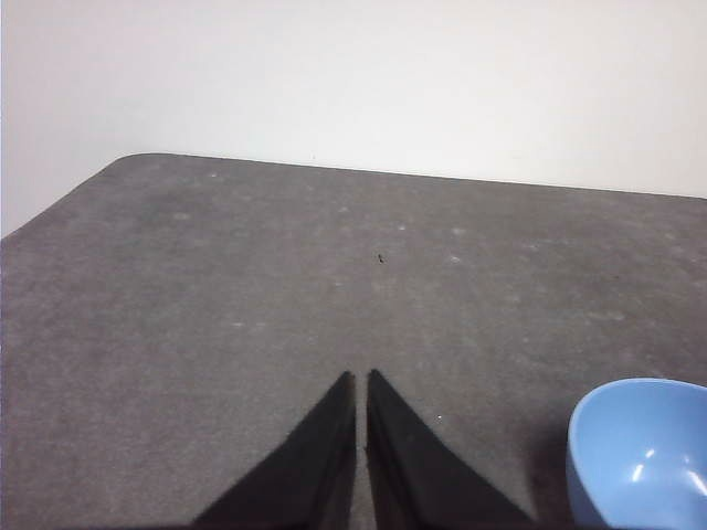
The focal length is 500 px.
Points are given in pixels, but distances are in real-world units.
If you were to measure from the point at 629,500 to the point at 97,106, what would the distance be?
28.45 inches

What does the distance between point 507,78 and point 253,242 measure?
416mm

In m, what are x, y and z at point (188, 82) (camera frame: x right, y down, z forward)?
(-0.227, -0.241, 0.661)

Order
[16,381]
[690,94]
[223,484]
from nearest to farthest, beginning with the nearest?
1. [223,484]
2. [16,381]
3. [690,94]

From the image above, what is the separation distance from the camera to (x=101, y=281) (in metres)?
0.41

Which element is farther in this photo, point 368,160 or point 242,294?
point 368,160

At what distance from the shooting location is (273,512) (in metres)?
0.07

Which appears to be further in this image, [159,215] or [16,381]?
[159,215]

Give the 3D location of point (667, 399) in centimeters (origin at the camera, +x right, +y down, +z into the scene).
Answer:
(16.3, 7.1, 26.8)

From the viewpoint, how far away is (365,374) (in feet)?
1.10

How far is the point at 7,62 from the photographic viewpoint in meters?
0.64

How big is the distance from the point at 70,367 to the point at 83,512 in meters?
0.11

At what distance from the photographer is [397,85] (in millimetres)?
671

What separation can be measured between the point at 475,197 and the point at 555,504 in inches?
18.44

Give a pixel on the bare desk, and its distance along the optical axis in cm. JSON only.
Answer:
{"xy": [277, 287], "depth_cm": 42.2}

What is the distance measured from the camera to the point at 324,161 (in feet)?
2.36

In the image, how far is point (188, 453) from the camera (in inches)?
10.52

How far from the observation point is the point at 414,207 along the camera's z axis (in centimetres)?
61.9

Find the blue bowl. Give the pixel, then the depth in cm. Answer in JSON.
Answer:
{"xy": [642, 453], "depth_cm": 26.9}
